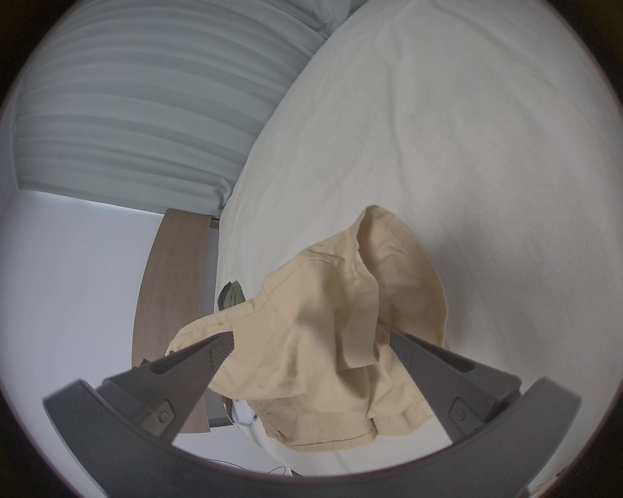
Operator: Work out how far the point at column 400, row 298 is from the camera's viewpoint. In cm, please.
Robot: about 14.0 cm
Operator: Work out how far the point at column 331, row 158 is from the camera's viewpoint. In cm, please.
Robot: about 27.2 cm
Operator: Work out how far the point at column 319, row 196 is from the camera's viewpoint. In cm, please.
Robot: about 27.9 cm
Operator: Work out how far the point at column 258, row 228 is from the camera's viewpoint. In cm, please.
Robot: about 50.2 cm
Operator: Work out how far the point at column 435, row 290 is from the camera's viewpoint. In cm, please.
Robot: about 11.8 cm
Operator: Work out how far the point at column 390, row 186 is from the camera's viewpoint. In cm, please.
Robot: about 17.2 cm
